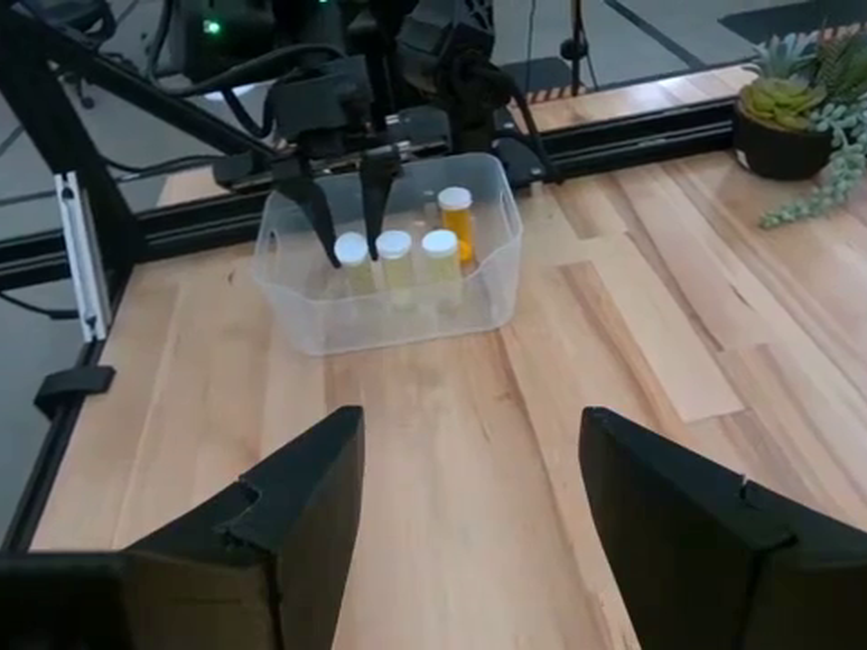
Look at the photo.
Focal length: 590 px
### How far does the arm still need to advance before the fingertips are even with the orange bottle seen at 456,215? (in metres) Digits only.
0.385

